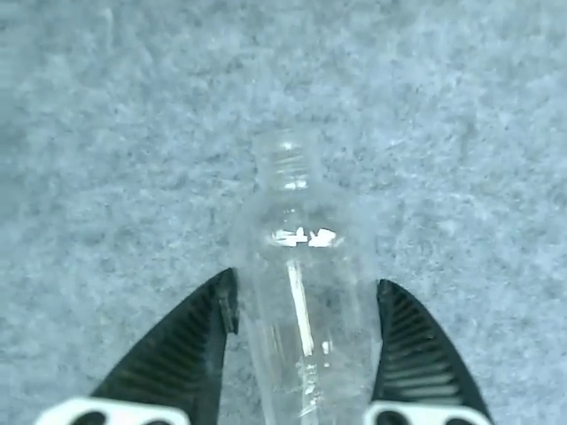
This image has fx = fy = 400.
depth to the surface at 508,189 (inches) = 5.1
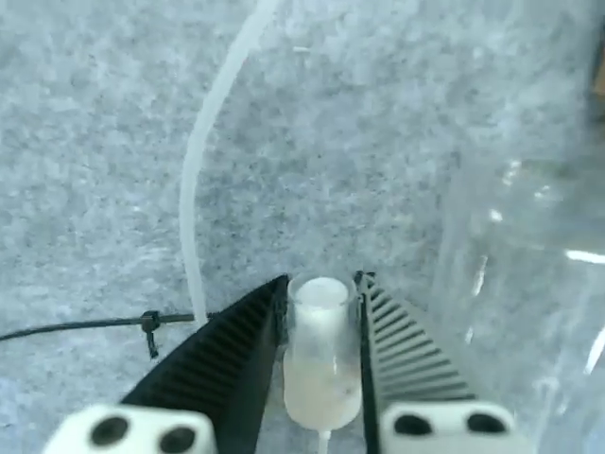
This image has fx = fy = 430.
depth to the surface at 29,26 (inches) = 3.2
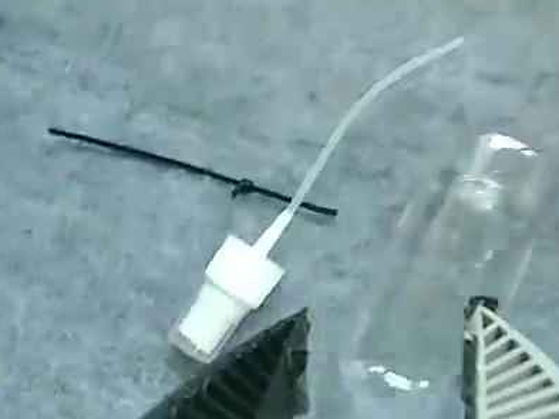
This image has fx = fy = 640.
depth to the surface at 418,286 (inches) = 8.8
